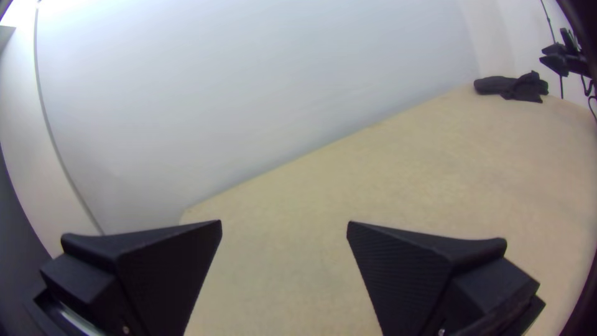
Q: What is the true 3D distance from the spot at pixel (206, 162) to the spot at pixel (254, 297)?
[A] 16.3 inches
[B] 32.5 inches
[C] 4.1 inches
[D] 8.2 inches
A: A
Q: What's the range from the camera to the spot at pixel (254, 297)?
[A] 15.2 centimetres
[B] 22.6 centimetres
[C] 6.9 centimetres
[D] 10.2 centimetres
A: B
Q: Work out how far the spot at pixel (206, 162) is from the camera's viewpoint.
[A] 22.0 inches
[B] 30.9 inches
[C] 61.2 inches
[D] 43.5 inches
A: A
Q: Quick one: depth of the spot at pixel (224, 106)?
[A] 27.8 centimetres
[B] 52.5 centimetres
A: B
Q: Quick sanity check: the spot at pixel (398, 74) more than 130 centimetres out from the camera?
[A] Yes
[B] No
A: B
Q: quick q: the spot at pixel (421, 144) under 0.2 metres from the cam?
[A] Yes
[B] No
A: B
